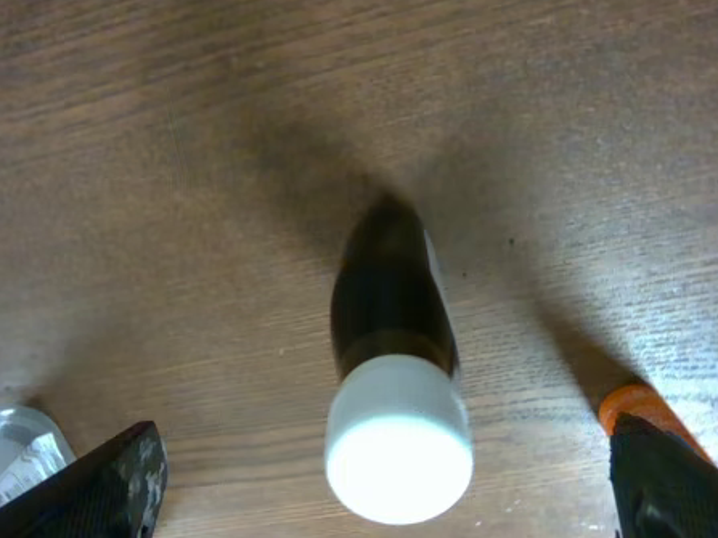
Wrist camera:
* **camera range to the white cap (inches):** 3.9
